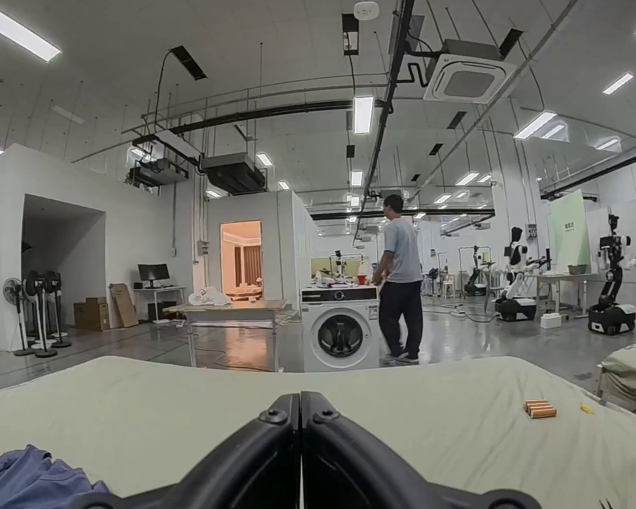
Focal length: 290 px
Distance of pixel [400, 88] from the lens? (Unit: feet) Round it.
about 21 ft

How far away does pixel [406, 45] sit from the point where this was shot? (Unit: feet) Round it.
about 10 ft

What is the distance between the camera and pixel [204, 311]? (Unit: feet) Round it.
about 7 ft

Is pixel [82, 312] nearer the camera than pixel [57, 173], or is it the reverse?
pixel [57, 173]

